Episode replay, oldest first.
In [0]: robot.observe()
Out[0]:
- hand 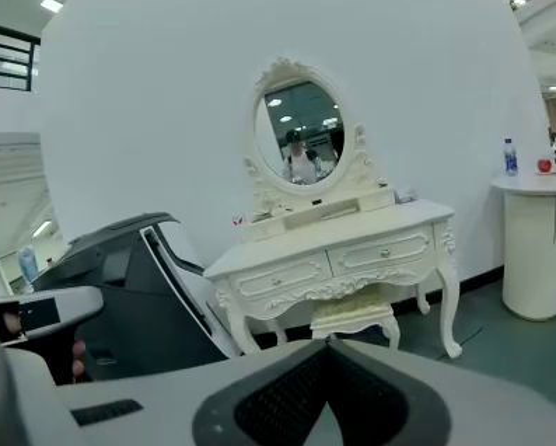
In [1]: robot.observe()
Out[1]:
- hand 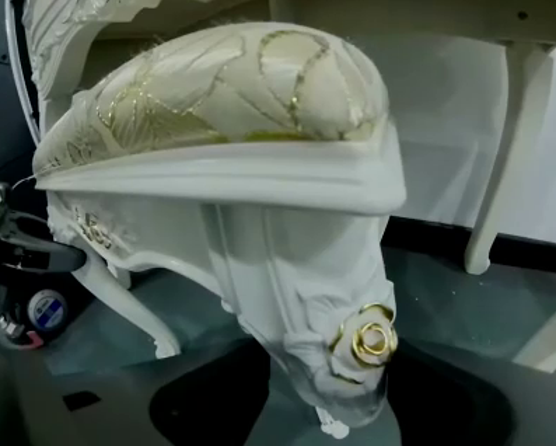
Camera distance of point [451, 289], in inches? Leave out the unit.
15.5

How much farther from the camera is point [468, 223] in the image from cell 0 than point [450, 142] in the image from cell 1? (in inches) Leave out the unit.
21.2

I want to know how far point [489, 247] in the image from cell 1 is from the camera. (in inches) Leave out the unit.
14.0

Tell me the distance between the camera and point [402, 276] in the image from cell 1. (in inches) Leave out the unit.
18.2

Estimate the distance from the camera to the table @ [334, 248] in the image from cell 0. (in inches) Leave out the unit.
27.9

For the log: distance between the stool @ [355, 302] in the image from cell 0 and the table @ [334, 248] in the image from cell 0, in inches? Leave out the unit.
11.9

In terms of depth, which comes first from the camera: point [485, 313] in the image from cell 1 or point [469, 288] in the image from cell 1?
point [485, 313] in the image from cell 1

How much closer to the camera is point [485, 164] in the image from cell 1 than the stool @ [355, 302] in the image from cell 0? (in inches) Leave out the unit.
18.8

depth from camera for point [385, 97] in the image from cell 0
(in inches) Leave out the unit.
34.5

